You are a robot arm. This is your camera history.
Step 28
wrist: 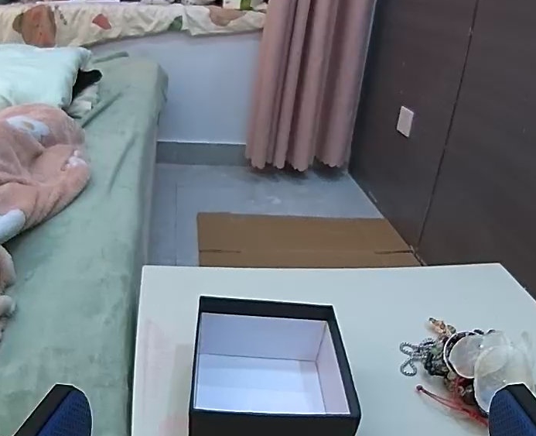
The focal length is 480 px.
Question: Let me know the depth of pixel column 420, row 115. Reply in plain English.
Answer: About 145.8 cm from the camera.

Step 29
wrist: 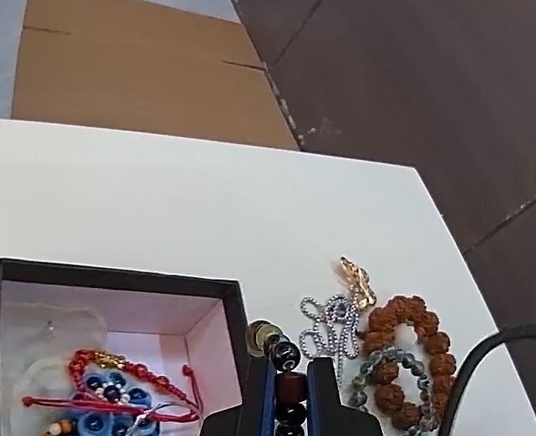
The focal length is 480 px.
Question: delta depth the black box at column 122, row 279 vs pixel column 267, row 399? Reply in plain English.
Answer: Depth difference is 8.4 cm.

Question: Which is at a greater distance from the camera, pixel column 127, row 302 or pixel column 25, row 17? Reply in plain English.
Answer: Pixel column 25, row 17 is further.

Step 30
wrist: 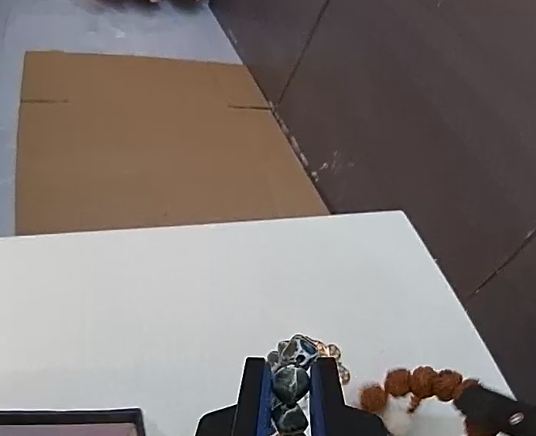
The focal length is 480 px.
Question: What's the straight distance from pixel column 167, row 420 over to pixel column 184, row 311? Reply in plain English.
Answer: roughly 7.3 cm

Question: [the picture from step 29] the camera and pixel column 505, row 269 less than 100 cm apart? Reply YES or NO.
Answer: YES

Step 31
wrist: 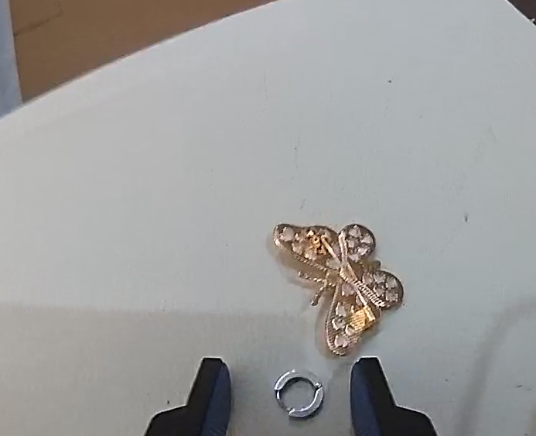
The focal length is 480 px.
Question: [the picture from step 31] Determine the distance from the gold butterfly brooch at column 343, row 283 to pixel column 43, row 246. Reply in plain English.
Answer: Roughly 9.7 cm.

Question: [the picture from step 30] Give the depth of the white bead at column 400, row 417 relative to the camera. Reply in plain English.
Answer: I'd say 28.0 cm.

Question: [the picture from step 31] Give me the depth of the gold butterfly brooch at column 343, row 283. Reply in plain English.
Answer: The camera is 13.4 cm from the gold butterfly brooch at column 343, row 283.

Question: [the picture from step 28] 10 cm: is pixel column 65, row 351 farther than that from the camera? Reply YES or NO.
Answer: YES

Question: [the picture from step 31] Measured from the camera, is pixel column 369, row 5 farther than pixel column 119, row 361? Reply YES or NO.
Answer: YES

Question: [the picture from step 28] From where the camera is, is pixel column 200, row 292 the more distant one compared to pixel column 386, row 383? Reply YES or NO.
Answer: YES

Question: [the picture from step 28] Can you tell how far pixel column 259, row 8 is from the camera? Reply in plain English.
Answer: Roughly 173.2 cm.

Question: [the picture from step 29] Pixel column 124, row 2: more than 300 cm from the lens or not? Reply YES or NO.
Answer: NO

